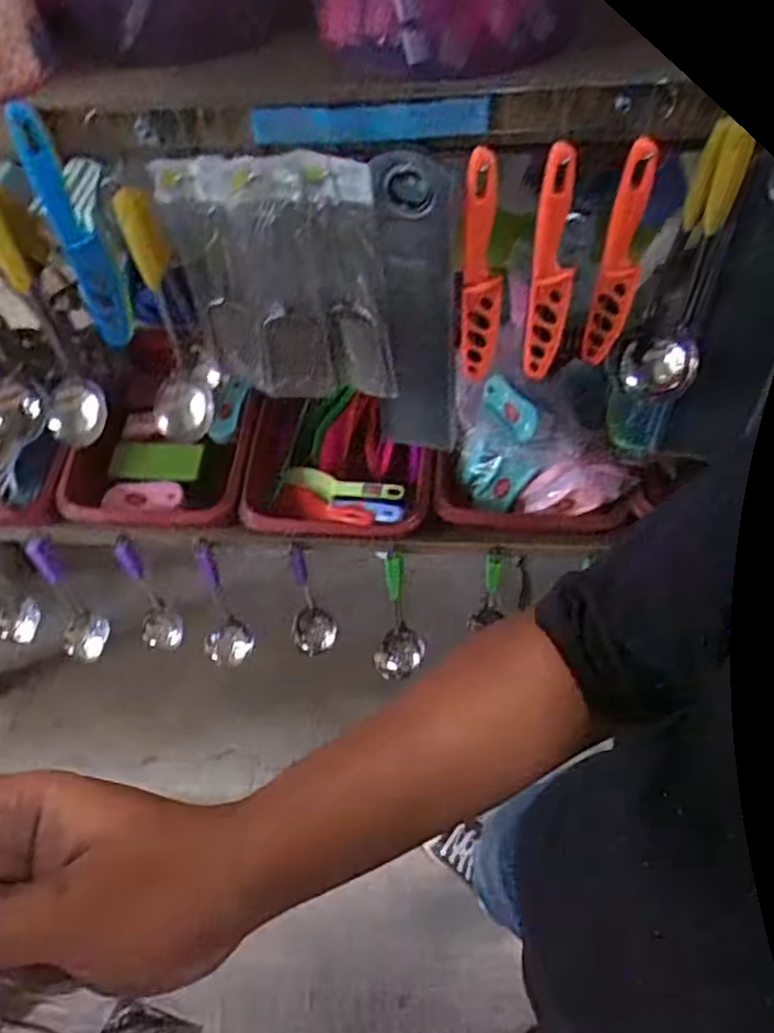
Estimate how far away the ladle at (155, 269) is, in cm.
65.4
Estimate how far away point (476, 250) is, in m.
0.584
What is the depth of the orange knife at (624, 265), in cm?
59.1
